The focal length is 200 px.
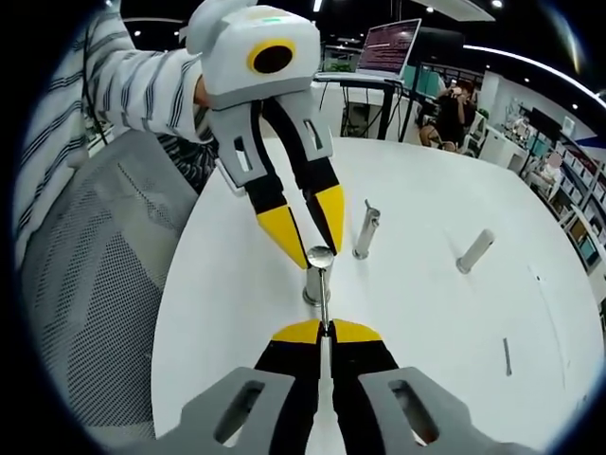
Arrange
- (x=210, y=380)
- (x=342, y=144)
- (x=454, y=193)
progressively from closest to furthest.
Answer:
(x=210, y=380)
(x=454, y=193)
(x=342, y=144)

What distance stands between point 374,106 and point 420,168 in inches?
70.09

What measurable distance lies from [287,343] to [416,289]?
166 millimetres

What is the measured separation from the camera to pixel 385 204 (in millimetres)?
292

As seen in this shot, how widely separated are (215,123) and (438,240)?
0.288 meters

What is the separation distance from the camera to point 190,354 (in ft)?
0.431

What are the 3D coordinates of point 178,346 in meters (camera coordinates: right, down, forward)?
(-0.131, 0.109, 0.134)

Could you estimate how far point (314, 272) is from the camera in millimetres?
146

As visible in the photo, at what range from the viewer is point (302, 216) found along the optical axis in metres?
0.263

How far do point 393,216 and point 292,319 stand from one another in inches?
7.74

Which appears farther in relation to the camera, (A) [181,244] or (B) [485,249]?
(A) [181,244]

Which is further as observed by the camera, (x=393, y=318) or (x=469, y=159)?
(x=469, y=159)

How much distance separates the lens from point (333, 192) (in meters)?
0.137

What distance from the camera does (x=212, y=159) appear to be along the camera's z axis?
0.718 m

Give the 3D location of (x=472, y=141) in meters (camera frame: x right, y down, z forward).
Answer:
(2.573, -1.484, 2.298)

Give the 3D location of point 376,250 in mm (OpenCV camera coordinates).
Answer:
(71, 22, 228)

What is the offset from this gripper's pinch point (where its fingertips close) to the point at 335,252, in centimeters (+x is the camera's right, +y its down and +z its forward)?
(1.0, -4.7, 1.8)

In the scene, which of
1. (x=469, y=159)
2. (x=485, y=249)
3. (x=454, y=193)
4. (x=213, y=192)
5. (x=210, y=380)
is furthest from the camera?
(x=469, y=159)

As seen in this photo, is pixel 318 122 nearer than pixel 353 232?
Yes

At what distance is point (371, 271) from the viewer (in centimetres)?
20.8

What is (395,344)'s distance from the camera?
152 mm

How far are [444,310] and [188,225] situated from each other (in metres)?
0.342

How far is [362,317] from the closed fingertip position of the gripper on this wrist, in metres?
0.063

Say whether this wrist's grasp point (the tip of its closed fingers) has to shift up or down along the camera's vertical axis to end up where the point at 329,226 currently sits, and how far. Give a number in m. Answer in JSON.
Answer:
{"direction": "up", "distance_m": 0.066}

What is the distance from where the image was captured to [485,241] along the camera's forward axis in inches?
6.66

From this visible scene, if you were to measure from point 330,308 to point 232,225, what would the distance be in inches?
6.42

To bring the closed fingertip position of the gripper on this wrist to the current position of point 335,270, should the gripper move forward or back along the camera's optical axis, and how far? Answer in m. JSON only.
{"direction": "forward", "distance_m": 0.082}
